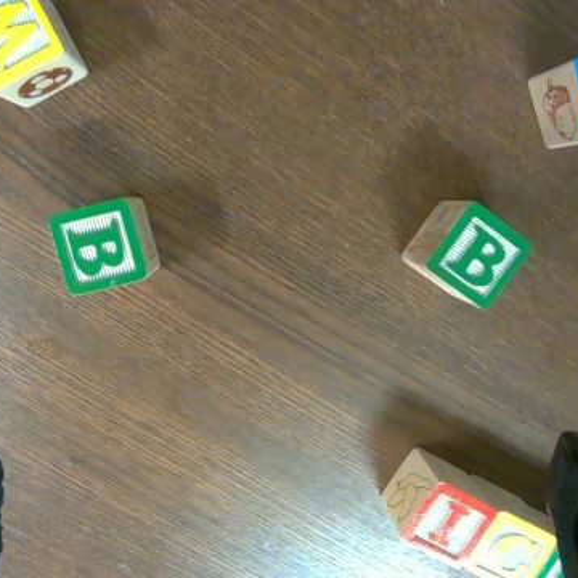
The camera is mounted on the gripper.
- State the distance between the gripper fingertips and the yellow block at pixel 10,40.
- ~0.164 m.
